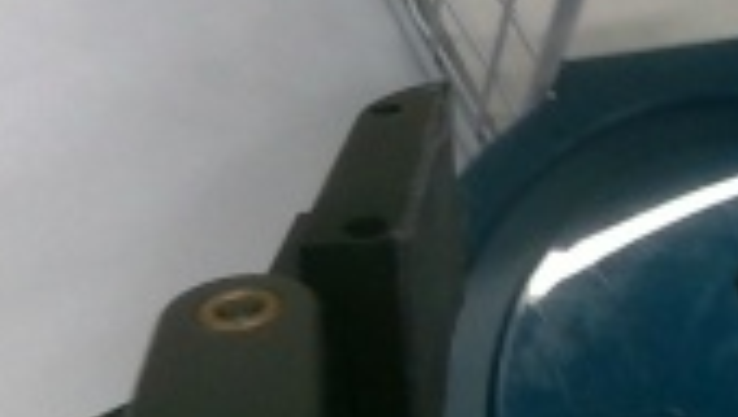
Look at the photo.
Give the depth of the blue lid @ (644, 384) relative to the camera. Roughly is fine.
16 cm

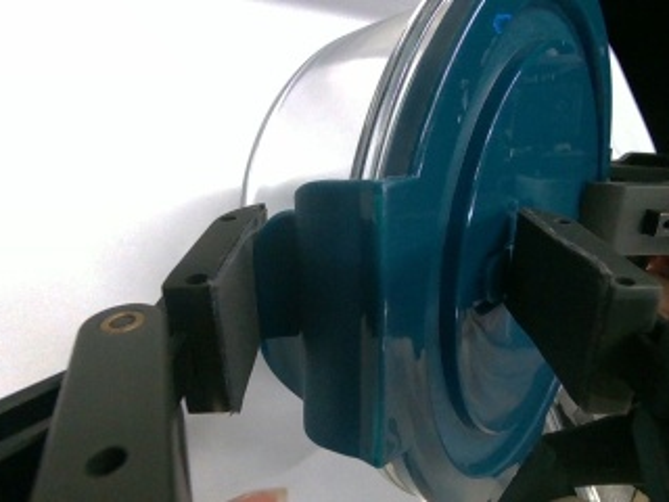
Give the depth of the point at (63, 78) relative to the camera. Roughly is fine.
15 cm

